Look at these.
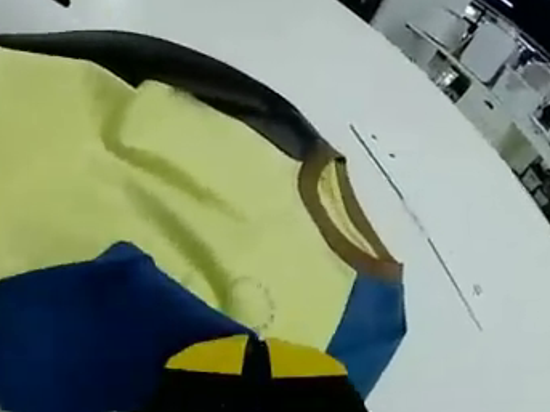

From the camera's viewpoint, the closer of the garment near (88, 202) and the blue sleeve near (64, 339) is the blue sleeve.
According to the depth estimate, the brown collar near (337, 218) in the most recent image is twenty-seven centimetres from the camera.
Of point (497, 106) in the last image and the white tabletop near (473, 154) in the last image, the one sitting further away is point (497, 106) in the last image.
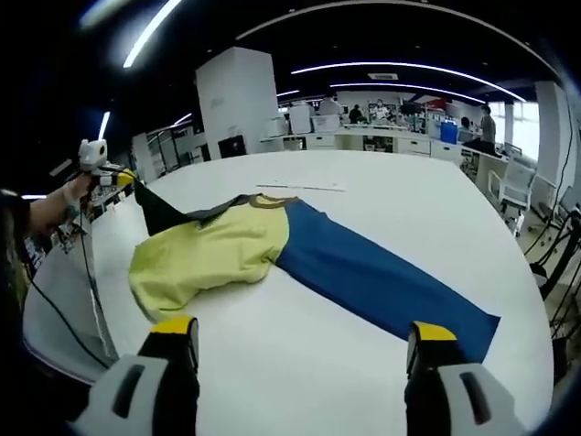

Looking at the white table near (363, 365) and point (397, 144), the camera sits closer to the white table near (363, 365).
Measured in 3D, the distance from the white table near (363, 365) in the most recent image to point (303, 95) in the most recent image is six hundred fifty-five centimetres.
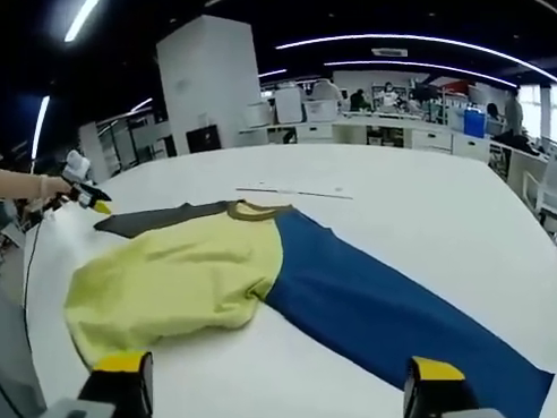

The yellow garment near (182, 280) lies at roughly twenty-seven centimetres from the camera.
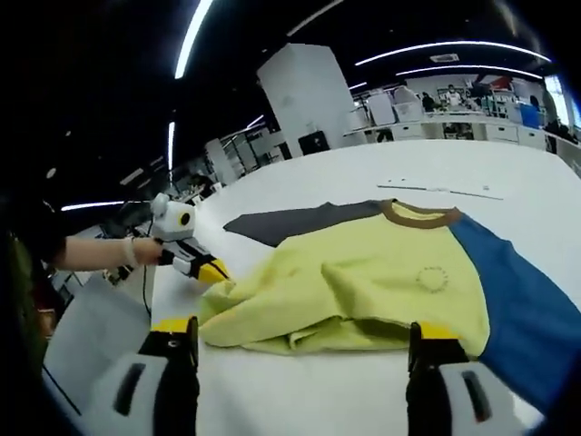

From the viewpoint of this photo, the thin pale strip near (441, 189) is twenty-nine centimetres away.
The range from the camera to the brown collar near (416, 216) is twenty-five centimetres.
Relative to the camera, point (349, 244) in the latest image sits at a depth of twenty-six centimetres.
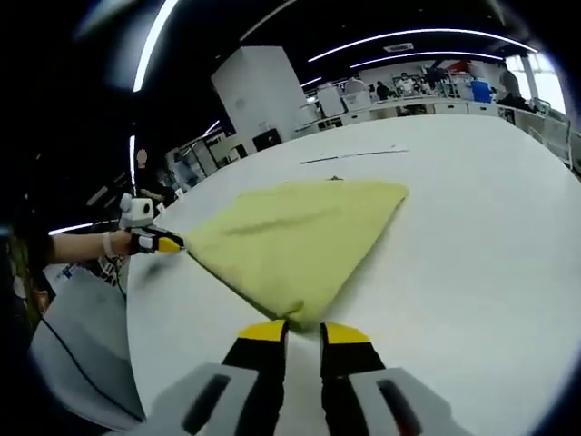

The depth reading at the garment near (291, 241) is twenty centimetres.
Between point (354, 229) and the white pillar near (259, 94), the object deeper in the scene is the white pillar near (259, 94).
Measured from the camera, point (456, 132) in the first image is sixty-six centimetres away.
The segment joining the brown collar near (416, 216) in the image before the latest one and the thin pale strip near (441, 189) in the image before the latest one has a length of twelve centimetres.
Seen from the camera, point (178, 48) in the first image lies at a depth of twenty-six centimetres.
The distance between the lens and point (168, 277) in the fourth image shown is forty-one centimetres.
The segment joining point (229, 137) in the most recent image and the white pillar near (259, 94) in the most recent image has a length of one hundred eighteen centimetres.
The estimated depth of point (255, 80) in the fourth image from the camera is two hundred ninety-three centimetres.
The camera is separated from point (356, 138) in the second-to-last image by two hundred fifty-nine centimetres.
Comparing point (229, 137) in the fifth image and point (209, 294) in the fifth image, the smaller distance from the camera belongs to point (209, 294) in the fifth image.
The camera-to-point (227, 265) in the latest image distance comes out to twenty-one centimetres.
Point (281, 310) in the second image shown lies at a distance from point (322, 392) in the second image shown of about ten centimetres.
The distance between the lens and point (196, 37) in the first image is thirty-nine centimetres.
